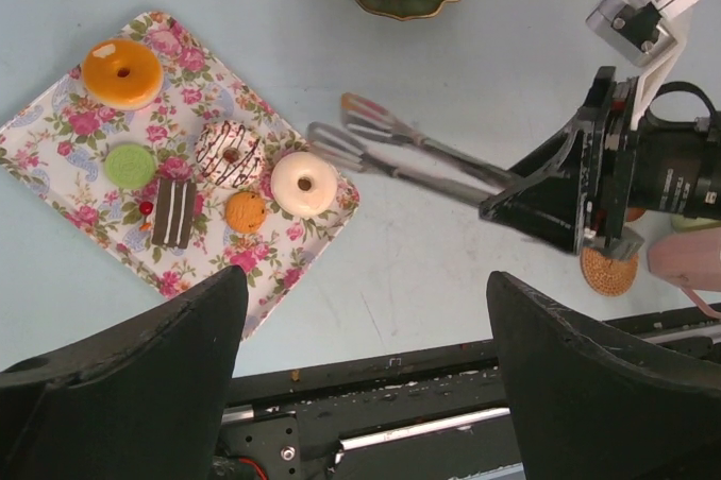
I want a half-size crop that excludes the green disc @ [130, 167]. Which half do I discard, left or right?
left

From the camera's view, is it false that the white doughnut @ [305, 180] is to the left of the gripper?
no

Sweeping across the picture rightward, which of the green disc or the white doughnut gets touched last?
the white doughnut

